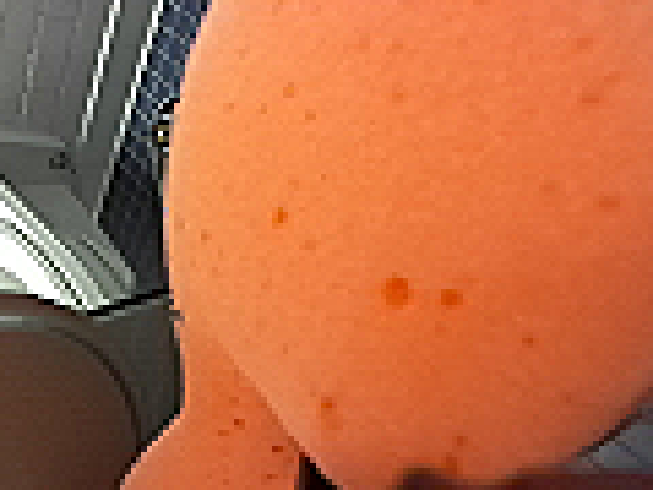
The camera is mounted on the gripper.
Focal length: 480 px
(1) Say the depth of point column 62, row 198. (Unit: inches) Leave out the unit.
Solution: 38.6
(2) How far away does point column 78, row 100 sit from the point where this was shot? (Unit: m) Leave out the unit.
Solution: 0.994
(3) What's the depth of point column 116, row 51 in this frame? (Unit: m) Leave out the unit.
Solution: 0.988
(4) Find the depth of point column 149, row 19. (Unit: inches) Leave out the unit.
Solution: 39.3
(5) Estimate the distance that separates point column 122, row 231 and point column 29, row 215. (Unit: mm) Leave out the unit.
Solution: 416
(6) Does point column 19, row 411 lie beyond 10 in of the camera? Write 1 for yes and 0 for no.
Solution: 0
